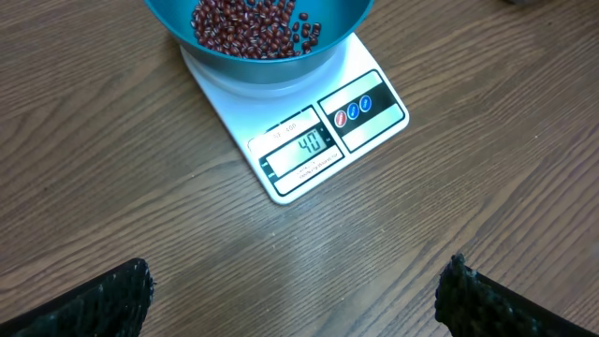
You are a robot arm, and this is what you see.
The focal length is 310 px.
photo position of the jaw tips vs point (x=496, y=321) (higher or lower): Higher.
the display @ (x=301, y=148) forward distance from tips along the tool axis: 17 cm.
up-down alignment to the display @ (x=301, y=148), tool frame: 3 cm down.
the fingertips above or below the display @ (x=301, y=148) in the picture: Below.
